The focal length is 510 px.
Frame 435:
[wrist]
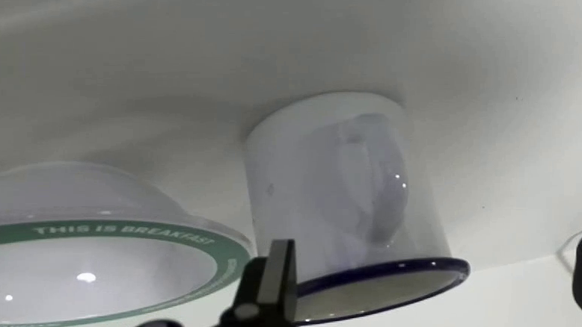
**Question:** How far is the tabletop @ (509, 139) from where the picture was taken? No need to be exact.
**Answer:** The tabletop @ (509, 139) sits about 0.29 meters away.

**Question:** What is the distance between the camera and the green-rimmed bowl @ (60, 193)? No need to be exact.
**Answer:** 0.21 meters, roughly.

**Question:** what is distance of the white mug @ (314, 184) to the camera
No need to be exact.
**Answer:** Somewhere near 0.20 meters.

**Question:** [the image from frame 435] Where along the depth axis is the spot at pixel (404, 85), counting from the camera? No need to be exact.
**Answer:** Its depth is about 0.22 meters.

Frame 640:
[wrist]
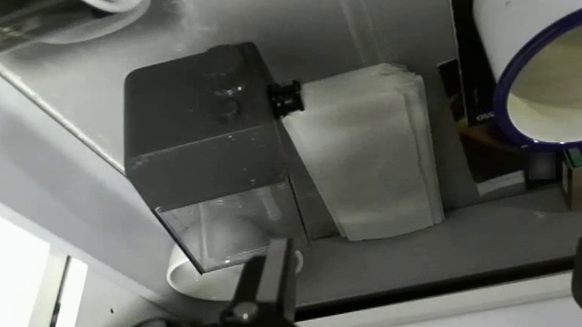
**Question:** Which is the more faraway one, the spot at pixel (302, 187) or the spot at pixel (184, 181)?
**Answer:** The spot at pixel (302, 187), by depth.

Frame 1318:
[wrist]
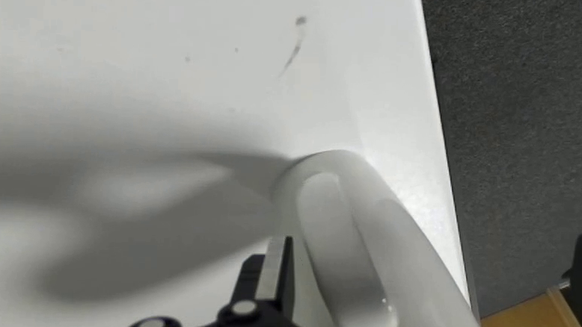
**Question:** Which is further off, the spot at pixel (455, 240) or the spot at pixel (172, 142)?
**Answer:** The spot at pixel (455, 240), I'd say.

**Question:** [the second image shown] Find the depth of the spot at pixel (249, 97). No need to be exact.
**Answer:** Depth: 0.29 meters.

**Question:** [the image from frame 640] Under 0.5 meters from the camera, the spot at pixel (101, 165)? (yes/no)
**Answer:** Yes

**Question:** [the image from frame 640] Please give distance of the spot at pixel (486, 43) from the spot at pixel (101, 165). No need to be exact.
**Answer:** That's roughly 0.29 meters.

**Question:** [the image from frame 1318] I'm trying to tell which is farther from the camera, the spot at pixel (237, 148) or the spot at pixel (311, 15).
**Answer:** The spot at pixel (237, 148) is the farther one.

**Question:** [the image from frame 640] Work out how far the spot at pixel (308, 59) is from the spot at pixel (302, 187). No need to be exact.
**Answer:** Approximately 0.13 meters.

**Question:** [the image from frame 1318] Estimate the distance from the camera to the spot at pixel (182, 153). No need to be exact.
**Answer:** Looks like 0.19 meters.

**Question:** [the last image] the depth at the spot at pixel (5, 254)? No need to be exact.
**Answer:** About 0.21 meters.

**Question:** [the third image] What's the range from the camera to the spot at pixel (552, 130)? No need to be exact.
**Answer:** Maybe 2.03 meters.

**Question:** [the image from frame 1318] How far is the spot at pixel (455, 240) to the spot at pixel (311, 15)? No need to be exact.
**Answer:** Straight line: 0.22 meters.

